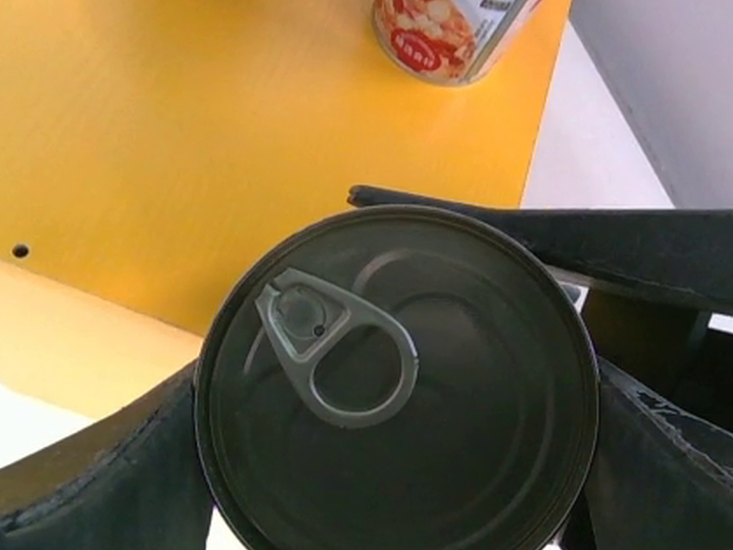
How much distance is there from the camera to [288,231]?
0.880 feet

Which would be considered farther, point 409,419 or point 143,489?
point 409,419

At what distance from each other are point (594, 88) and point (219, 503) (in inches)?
32.43

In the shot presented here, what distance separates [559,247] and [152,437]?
0.310 ft

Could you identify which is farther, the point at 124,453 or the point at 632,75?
the point at 632,75

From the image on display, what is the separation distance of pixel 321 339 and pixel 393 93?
0.207 metres

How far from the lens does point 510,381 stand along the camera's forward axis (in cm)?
12.2

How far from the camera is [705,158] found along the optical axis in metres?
0.805

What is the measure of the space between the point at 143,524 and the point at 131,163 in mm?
186

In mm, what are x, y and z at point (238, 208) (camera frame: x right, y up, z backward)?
(-49, 25, -266)

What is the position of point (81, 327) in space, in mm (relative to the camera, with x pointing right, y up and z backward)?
(-116, -21, -284)

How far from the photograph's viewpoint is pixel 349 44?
0.308 metres

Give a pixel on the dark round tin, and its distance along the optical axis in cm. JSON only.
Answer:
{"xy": [398, 405], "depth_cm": 12.2}

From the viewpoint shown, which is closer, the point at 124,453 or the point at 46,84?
the point at 124,453

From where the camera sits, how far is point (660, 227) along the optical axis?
0.139 m

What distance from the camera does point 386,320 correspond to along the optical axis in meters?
0.121

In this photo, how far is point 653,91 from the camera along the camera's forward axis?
844mm

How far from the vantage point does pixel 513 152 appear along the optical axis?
1.030 ft
